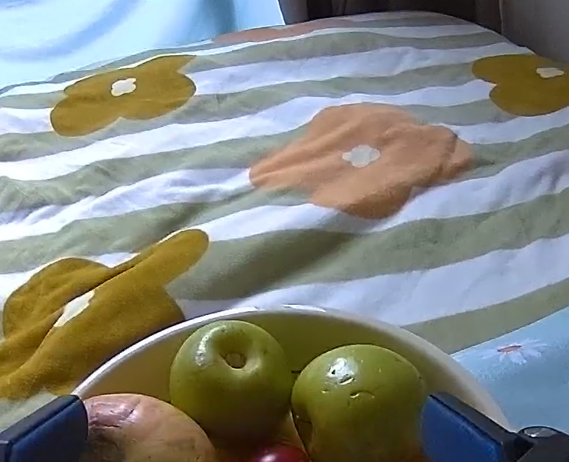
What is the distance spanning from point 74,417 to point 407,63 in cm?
95.5

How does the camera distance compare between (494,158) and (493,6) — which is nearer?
(494,158)

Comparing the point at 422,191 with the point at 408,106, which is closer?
the point at 422,191

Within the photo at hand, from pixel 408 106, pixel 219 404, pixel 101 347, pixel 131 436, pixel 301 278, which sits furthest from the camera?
pixel 408 106

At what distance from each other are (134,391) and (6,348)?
38.3 cm

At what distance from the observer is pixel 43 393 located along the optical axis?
1.589ft

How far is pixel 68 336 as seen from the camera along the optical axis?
0.533m

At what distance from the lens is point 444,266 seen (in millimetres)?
583

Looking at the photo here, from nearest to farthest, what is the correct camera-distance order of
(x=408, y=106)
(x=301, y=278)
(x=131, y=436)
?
(x=131, y=436) < (x=301, y=278) < (x=408, y=106)

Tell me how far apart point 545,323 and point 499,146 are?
0.491m

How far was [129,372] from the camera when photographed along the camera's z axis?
0.810 ft

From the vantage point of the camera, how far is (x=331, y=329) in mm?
256

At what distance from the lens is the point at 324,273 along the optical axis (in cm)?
59.3

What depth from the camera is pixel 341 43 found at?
104.6cm

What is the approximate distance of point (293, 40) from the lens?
1.066m

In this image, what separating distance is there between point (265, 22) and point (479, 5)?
0.546 m

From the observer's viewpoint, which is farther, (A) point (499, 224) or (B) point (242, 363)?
(A) point (499, 224)

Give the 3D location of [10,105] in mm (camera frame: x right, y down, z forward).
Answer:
(-513, -245, 992)

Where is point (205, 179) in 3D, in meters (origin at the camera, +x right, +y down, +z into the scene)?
(-0.104, -0.068, 0.756)

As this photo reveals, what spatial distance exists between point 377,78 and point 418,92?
8.1cm

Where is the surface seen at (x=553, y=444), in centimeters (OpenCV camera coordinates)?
(5.0, 3.8, 9.2)

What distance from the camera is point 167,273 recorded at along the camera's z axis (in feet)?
1.910

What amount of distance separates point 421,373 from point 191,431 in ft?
0.325
